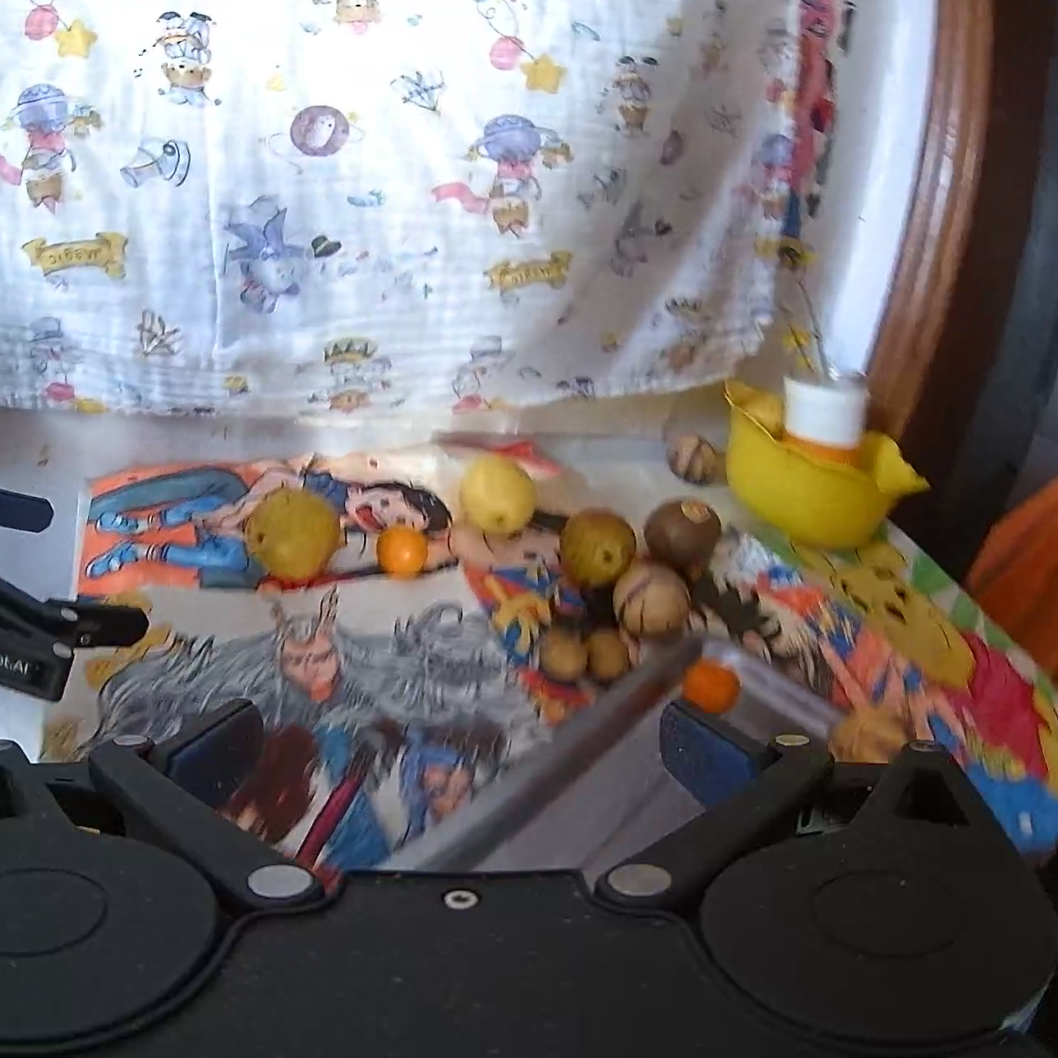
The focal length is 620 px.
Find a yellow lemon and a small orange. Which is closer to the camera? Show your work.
Yellow lemon: pixel (292, 533), depth ≈ 34.2 cm
Small orange: pixel (402, 548), depth ≈ 37.8 cm
Depths: 34.2 < 37.8
Answer: yellow lemon
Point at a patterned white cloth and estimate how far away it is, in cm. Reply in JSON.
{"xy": [301, 203], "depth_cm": 31.9}
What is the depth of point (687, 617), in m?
0.372
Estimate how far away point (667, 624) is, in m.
0.362
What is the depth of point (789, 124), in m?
0.400
